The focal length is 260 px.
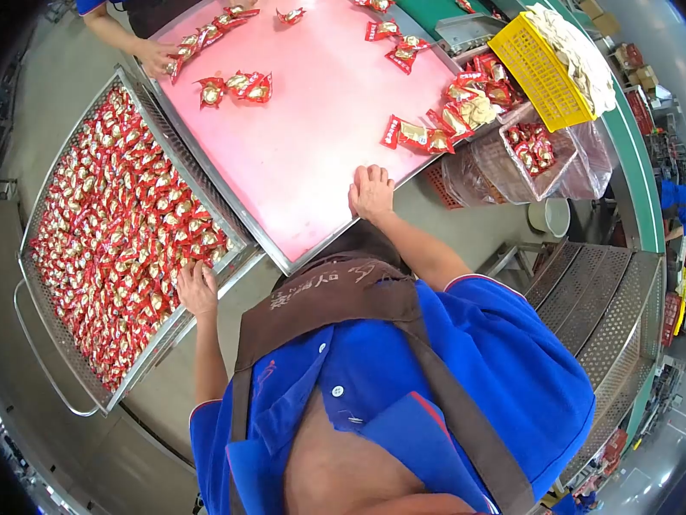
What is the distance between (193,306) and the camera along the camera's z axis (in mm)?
534

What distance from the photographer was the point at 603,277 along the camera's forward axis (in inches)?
26.75

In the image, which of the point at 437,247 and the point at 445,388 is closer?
the point at 445,388

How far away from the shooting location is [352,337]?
0.22m

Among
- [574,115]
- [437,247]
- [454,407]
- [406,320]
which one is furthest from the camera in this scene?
[574,115]

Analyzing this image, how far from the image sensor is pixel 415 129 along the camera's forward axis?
2.077ft

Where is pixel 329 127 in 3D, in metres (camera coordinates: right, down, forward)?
(-0.040, -0.349, 0.646)

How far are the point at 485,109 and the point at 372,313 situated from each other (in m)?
0.77

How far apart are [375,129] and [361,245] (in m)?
0.32

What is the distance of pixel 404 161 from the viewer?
0.67 metres

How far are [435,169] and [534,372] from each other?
1.33 metres

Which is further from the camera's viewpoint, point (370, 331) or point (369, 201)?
point (369, 201)

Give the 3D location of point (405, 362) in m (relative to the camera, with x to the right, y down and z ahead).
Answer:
(0.046, 0.079, 0.182)

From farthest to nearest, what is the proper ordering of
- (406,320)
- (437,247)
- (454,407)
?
(437,247), (406,320), (454,407)

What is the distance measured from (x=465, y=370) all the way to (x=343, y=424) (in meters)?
0.09

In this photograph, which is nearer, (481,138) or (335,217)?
(335,217)

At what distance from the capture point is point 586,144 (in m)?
0.86

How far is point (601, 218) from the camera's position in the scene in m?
1.61

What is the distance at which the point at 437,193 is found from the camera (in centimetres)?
144.1

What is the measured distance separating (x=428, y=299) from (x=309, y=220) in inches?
18.79

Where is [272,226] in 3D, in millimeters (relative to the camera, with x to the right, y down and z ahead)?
(-181, -79, 658)

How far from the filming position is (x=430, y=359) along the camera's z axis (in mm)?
175

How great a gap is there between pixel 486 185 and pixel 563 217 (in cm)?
114.7
